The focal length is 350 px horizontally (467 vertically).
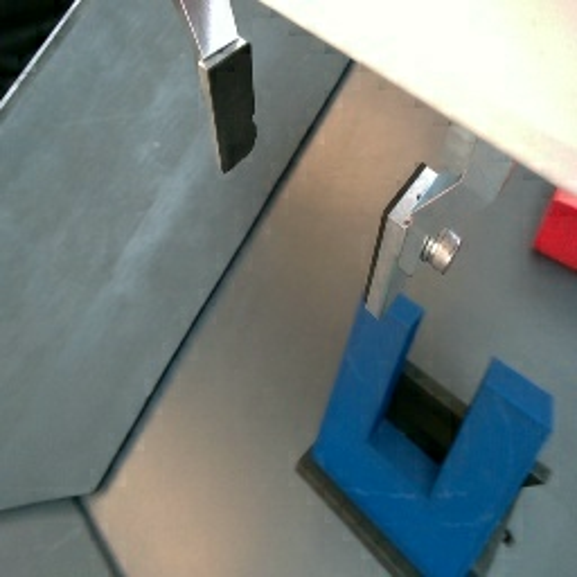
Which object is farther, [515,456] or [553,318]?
[553,318]

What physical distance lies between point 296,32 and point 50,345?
323mm

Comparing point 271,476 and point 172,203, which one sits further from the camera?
point 172,203

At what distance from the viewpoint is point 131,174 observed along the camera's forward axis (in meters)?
0.316

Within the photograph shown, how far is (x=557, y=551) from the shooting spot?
213 mm

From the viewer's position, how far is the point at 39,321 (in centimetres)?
29.6

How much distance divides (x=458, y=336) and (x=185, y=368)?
23.6 centimetres

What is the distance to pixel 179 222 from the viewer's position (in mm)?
329

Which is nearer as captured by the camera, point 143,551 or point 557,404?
point 557,404

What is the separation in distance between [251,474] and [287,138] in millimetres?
243

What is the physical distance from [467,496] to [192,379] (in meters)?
0.230

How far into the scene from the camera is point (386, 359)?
0.649 feet

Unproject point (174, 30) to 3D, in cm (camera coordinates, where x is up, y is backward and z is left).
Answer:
(18.0, -32.5, 10.0)

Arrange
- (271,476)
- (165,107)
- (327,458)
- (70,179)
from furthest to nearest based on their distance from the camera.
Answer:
(165,107) → (70,179) → (271,476) → (327,458)

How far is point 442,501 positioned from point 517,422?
5.3 centimetres

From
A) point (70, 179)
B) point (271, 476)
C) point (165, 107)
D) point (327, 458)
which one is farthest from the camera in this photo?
point (165, 107)

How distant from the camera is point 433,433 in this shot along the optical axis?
0.229 metres

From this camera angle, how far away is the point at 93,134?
306 millimetres

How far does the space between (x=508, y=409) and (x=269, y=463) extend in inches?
6.96

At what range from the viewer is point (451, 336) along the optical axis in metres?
0.269

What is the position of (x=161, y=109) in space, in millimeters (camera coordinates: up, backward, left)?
(124, -323, 112)

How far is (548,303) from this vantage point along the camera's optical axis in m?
0.256

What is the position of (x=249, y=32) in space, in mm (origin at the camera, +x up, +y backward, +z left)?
(190, -346, 33)
